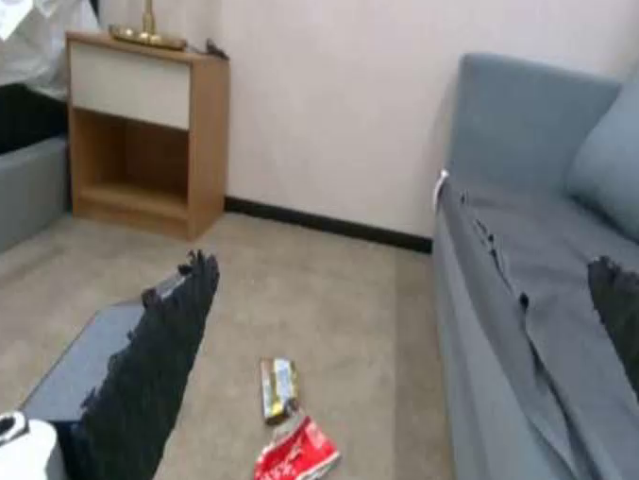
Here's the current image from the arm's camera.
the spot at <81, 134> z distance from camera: 159 cm
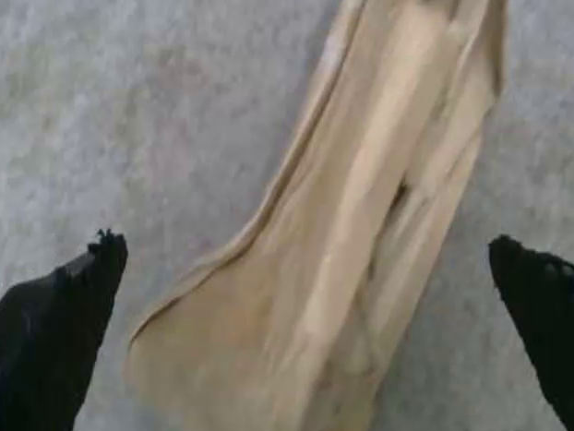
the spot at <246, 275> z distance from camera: 17 cm
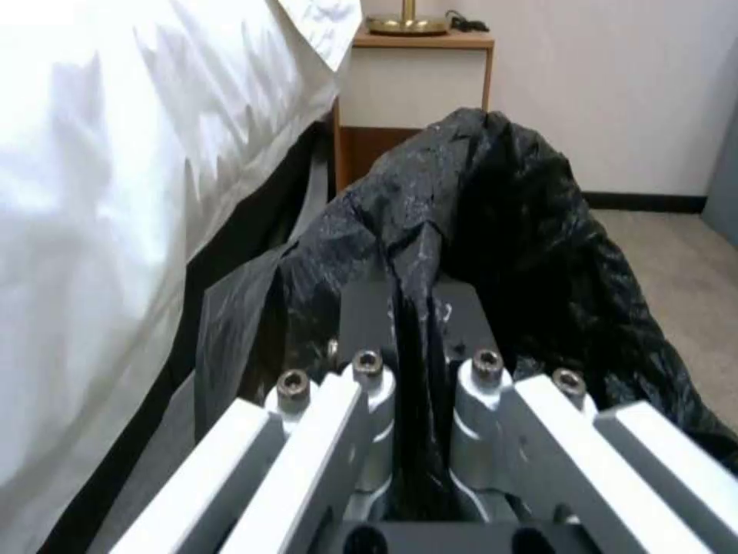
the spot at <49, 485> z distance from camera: 23 cm
